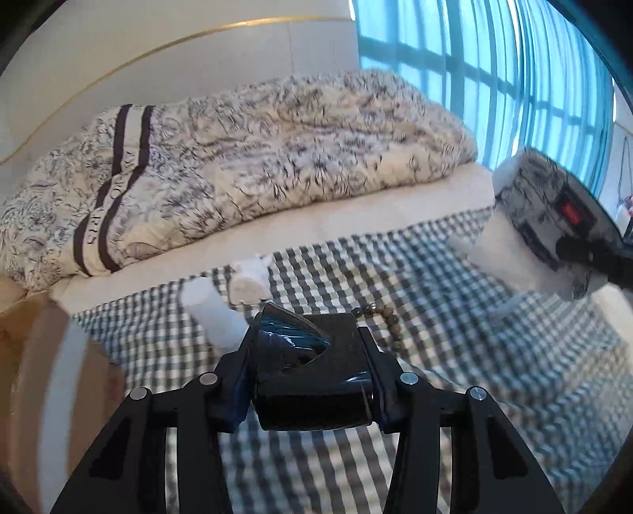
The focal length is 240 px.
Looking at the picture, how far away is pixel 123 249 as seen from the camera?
373 mm

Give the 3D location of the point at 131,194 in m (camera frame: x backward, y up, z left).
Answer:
(-0.446, 0.180, 0.415)

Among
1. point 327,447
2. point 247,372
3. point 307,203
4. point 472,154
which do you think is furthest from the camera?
point 472,154

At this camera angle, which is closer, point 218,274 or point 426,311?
point 426,311

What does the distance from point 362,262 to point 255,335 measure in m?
0.212

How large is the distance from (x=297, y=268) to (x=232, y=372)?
24.5cm

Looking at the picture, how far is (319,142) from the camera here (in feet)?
1.544

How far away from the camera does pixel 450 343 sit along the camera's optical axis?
214mm

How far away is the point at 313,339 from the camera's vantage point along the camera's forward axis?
0.114 m

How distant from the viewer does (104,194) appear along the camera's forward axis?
1.504 feet

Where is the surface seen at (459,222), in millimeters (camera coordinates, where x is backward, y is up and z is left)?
(-340, 79, -251)

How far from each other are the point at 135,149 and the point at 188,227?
17.81 inches

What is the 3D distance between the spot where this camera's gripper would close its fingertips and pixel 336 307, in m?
0.147

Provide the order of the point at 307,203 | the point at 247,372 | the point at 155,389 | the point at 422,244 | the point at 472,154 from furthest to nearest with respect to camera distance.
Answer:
the point at 472,154 > the point at 307,203 > the point at 422,244 > the point at 155,389 > the point at 247,372

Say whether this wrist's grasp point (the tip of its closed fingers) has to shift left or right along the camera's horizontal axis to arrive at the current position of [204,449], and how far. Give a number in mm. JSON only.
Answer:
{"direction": "left", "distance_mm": 27}

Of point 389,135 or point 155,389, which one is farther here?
point 389,135

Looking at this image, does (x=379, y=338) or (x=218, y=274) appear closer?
(x=379, y=338)

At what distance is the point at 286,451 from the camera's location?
0.542ft

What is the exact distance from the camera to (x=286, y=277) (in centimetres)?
31.7

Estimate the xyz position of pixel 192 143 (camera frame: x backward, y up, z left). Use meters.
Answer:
(-0.577, 0.367, 0.333)

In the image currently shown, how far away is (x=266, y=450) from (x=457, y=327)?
22.6 cm

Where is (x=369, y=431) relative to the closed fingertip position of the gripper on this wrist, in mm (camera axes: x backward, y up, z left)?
(-40, -102, -53)

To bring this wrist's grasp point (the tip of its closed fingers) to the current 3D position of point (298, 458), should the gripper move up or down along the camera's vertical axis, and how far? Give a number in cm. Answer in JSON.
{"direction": "down", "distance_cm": 12.2}

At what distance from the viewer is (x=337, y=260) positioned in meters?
0.310

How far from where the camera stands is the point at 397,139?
1.477 ft

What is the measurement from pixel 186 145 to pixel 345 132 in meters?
0.458

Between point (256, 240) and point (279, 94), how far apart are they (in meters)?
0.504
